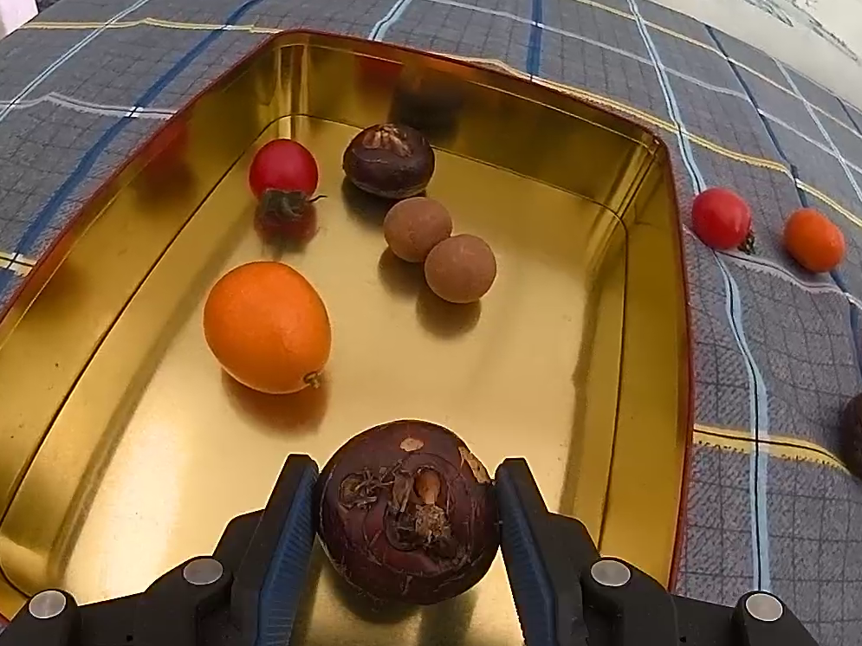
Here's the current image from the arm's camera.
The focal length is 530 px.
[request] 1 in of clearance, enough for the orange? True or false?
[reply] false
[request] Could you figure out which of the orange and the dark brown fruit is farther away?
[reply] the orange
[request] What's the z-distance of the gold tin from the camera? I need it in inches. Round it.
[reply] 6 in
